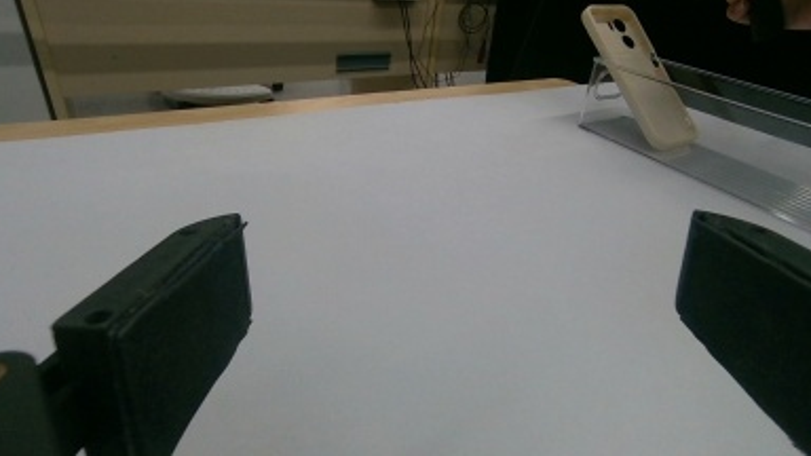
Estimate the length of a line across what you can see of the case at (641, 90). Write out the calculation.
Physical size ~ 17.4 cm
Endpoints: (595, 4), (673, 149)
Size in the image = sqrt((673 - 595)**2 + (149 - 4)**2) = 165 px
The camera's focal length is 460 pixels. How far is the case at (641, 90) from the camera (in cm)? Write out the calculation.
Depth = focal length * physical size / size in the image = 460 * 17.4 / 165 = 48.5 cm
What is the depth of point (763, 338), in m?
0.073
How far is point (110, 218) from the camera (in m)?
0.261
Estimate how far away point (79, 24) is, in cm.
112.8
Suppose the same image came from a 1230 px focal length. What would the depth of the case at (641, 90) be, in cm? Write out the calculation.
Depth = focal length * physical size / size in the image = 1230 * 17.4 / 165 = 129.7 cm
